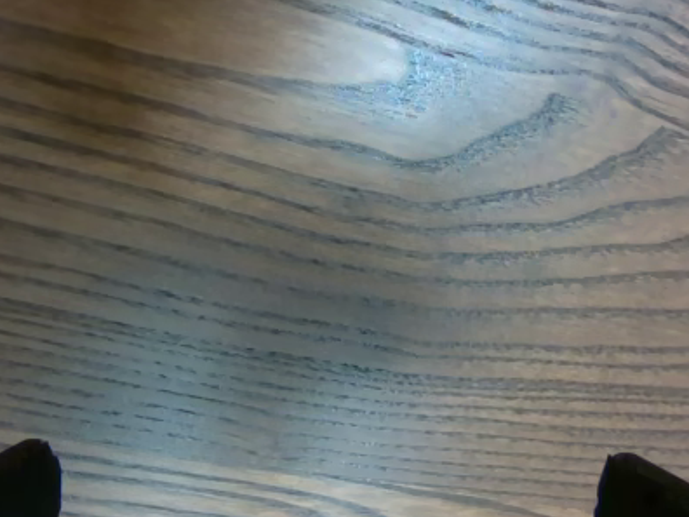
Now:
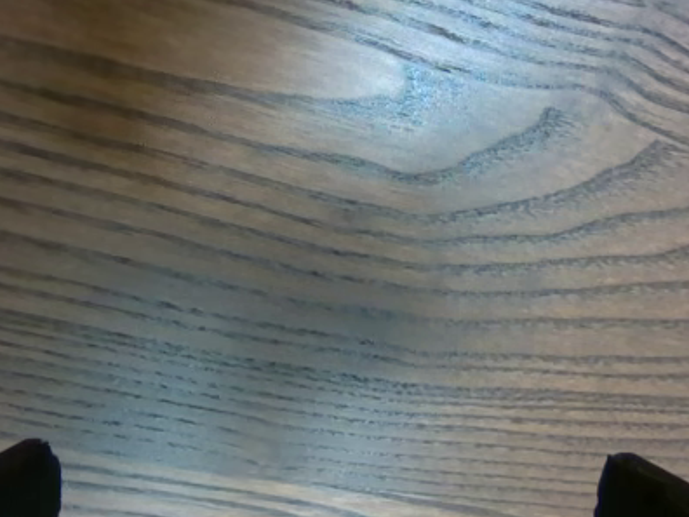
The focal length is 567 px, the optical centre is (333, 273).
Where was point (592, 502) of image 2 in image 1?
[593, 497]
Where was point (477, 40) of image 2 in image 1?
[481, 24]
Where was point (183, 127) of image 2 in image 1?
[182, 113]
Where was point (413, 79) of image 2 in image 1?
[415, 64]
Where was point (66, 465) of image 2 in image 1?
[66, 456]
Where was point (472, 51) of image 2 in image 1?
[475, 35]
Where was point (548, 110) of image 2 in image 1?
[553, 96]
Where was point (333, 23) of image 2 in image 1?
[334, 6]
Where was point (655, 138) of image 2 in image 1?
[660, 125]
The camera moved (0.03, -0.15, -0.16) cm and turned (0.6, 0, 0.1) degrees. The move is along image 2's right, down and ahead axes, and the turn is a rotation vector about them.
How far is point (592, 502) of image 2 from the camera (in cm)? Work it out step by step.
In image 1: (593, 497)
Lens distortion: small
Corrected for the turn = (593, 497) rotated by (-0.6, 0, -0.1) degrees = (594, 503)
Shift in x = 594 − 592 = 2 px, too small to triangulate
Depth by eye ≈ 18.6 cm
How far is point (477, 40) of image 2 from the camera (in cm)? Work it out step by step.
In image 1: (481, 24)
Lens distortion: small
Corrected for the turn = (481, 24) rotated by (-0.6, 0, -0.1) degrees = (480, 31)
Shift in y = 31 − 40 = -9 px, too small to triangulate
Depth by eye ≈ 12.9 cm
